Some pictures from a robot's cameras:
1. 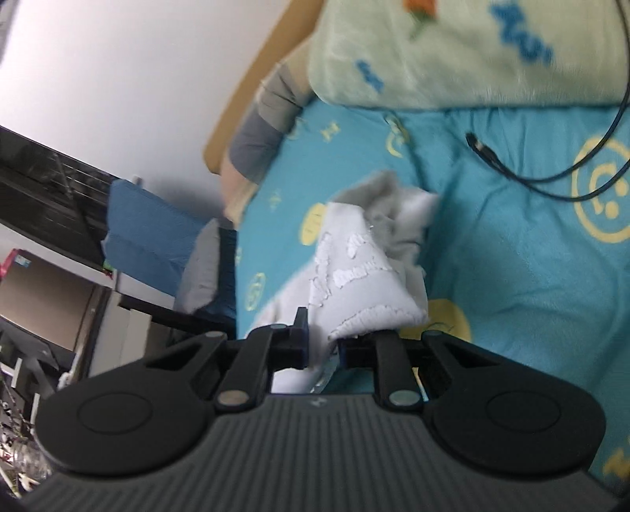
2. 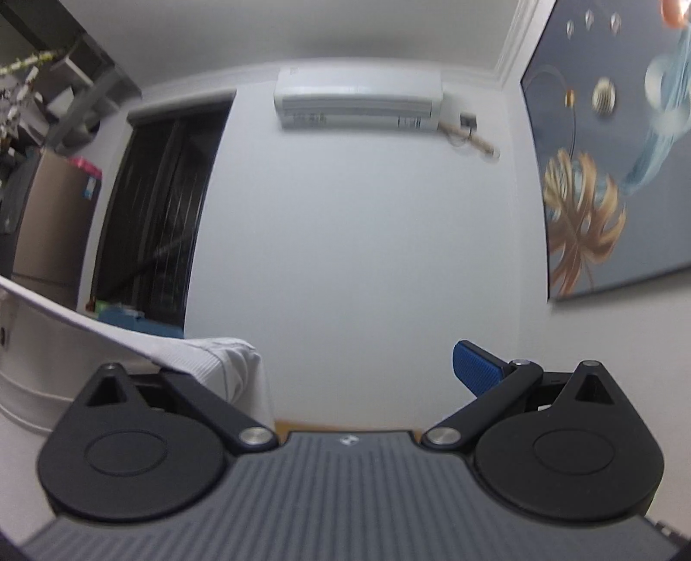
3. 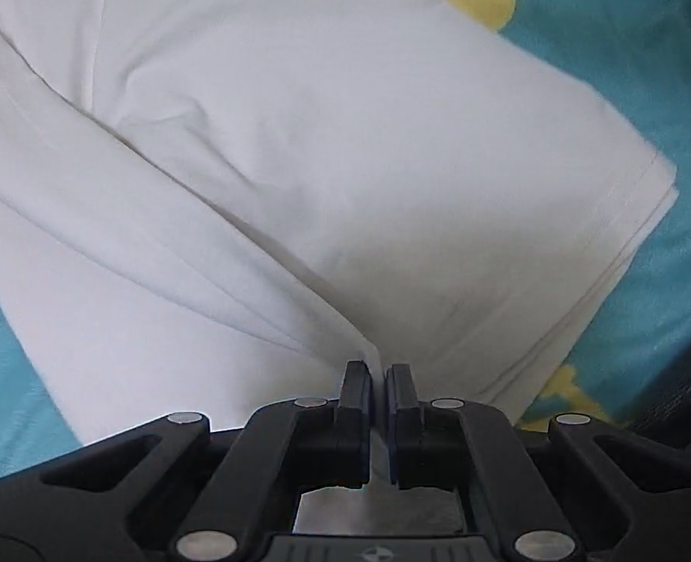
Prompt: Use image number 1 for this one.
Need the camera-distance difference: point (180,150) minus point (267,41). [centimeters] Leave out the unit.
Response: 27.7

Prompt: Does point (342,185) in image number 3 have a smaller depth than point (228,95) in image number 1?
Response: yes

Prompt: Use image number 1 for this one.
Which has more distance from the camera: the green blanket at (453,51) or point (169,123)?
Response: point (169,123)

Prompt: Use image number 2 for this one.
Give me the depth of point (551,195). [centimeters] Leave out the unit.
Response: 96.5

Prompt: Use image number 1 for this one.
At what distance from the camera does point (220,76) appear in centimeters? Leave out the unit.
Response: 95.5

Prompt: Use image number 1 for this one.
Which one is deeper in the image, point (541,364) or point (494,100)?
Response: point (494,100)

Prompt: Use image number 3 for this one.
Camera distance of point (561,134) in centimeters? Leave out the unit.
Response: 20.3

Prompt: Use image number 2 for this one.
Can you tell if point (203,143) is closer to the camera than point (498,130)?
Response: no

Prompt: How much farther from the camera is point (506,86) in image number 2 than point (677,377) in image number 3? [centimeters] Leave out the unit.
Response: 120.7

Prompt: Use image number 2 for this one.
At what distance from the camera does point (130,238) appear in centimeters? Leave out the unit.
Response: 164.3

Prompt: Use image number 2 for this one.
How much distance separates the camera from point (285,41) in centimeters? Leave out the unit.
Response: 140.4

